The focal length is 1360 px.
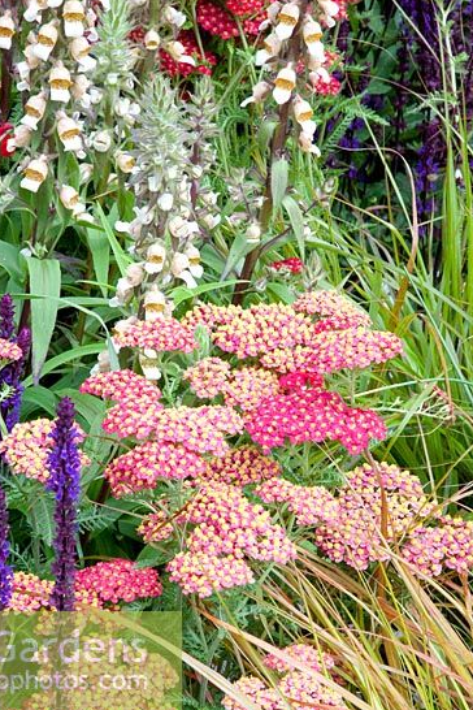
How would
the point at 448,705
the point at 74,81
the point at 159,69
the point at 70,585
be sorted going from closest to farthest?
the point at 70,585 → the point at 448,705 → the point at 74,81 → the point at 159,69

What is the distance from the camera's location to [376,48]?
4937 mm

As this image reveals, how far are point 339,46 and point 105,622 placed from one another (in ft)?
8.59

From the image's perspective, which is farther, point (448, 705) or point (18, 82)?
point (18, 82)

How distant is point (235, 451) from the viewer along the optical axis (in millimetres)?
2600

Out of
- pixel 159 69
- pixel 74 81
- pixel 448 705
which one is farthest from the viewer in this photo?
pixel 159 69

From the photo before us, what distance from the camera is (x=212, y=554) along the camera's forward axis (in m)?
2.25

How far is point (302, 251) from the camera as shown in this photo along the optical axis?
3.37 metres

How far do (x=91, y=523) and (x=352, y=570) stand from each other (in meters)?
0.64

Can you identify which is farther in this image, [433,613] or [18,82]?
[18,82]

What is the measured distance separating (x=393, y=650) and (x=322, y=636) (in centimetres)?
35

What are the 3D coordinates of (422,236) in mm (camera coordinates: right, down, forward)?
(614, -391, 4496)

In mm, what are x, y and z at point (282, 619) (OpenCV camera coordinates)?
(97, 552, 2812)

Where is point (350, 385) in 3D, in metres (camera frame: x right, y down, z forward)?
(0.23, 0.06, 2.80)

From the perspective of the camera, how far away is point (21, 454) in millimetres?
2370

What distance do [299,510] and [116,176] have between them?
1176 mm

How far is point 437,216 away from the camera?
4555 mm

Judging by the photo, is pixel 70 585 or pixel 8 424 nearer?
pixel 70 585

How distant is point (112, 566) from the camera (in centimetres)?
242

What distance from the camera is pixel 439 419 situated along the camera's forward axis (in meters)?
3.41

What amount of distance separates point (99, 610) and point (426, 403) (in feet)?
4.71

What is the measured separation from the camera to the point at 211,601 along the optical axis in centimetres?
260

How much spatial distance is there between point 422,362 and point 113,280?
852 millimetres
